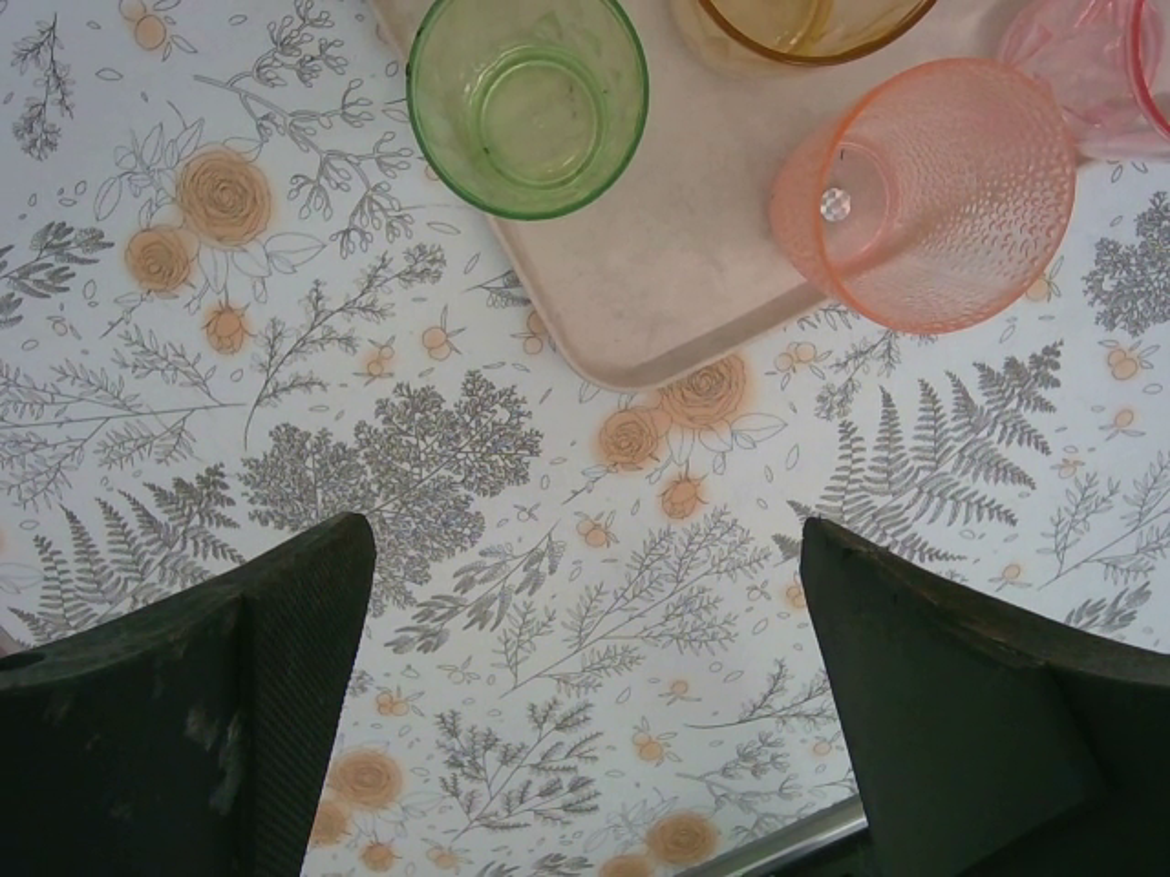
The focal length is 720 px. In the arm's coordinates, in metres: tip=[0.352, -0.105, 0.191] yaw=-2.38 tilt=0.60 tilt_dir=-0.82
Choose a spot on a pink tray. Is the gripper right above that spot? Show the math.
Pink tray: at (680, 274)
Where the gripper would land: (585, 376)
Error right in the image ≈ 0.042 m
Error up in the image ≈ 0.044 m
Image right, in the arm's axes = (cos(yaw), sin(yaw)) = (cos(-2.38), sin(-2.38)) = (-0.724, -0.690)
Image up, in the arm's axes = (-sin(yaw), cos(yaw)) = (0.690, -0.724)
Move = error right · image right + error up · image up = 0.042 · (-0.724, -0.690) + 0.044 · (0.690, -0.724) = (0.000, -0.061) m
Goal = tip + move = (0.352, -0.105) + (0.000, -0.061) = (0.352, -0.166) m
Distance to move = √(0.000² + (-0.061)²) = 0.061 m
Lined up (within 0.02 m)? 0.061 ≥ 0.02, so no
